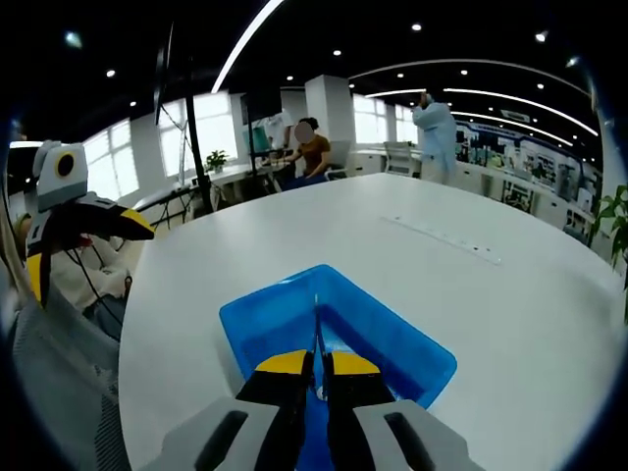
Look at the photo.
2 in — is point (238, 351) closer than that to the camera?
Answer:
no
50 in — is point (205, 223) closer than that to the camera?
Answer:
yes
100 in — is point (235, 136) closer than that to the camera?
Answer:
no
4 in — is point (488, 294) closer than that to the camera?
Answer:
no
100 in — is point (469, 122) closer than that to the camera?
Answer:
no
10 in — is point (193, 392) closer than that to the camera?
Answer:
yes
